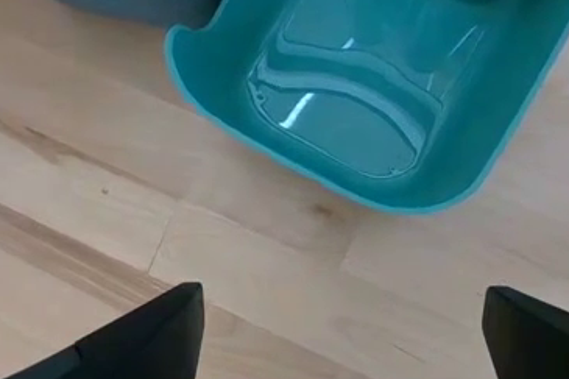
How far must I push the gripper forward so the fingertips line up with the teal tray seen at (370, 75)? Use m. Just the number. 0.196
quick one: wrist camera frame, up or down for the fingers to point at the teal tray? up
